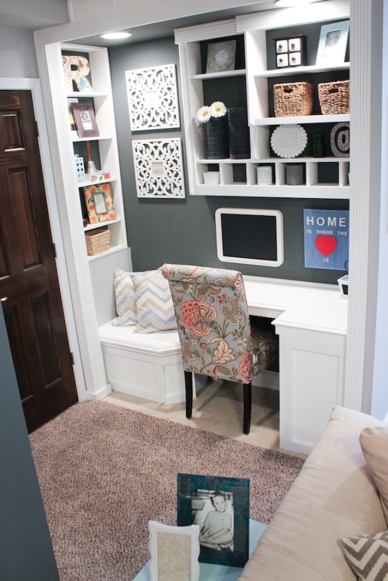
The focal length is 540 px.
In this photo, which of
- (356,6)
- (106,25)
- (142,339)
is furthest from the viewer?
(142,339)

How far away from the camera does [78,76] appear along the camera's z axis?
358cm

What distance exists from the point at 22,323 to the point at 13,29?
1.68 metres

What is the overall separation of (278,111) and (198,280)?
3.53ft

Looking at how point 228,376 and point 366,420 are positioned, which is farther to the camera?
point 228,376

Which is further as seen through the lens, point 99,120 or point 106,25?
point 99,120

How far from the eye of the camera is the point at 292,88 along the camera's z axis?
2.96m

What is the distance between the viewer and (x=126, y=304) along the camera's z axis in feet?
12.8

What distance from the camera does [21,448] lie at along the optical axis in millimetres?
1590

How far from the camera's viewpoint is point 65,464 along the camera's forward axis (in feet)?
9.90

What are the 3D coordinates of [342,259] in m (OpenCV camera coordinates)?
(0.90, -0.19, 3.25)

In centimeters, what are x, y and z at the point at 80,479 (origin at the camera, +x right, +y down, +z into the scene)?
(-61, 101, 288)

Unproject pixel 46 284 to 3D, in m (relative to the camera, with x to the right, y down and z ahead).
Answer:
(-0.93, -0.04, 3.38)

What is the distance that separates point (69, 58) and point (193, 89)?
2.75 feet

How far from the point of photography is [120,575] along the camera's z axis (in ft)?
7.46

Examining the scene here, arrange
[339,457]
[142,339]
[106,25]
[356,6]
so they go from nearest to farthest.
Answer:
[339,457] → [356,6] → [106,25] → [142,339]

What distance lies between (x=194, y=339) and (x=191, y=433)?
1.92 ft

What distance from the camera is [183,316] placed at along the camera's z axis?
3.04 meters

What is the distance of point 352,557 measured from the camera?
1.37 metres

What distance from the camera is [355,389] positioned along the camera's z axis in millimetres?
2639

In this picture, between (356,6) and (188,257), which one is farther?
(188,257)

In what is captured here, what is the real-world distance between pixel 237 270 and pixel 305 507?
231 cm

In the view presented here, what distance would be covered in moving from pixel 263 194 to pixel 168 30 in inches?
45.5
